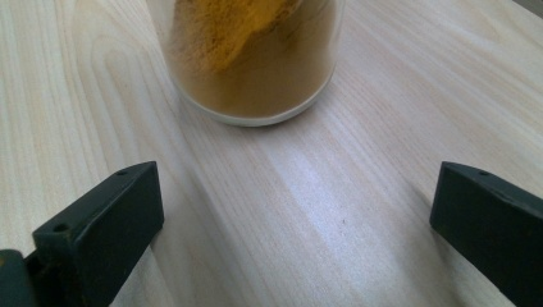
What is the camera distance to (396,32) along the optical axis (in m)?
0.194

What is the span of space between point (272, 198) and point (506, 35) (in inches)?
8.05

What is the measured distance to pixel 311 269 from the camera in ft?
0.394

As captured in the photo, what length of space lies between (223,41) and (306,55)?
3.6cm

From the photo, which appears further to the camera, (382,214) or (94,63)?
(94,63)

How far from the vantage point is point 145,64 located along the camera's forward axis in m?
0.174

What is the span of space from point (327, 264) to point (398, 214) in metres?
0.043

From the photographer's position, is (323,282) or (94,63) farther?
(94,63)

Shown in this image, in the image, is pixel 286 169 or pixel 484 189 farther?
pixel 286 169

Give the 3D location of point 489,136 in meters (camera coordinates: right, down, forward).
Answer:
(0.123, -0.010, 0.155)

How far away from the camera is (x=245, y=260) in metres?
0.121

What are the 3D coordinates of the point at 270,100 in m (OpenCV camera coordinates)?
(0.000, -0.025, 0.131)

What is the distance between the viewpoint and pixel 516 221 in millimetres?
67

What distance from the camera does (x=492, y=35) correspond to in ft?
0.638

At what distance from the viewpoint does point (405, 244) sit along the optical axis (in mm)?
126

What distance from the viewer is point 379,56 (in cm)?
18.2

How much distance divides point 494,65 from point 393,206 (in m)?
0.129

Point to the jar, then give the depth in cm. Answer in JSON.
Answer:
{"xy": [250, 58], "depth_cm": 11.1}
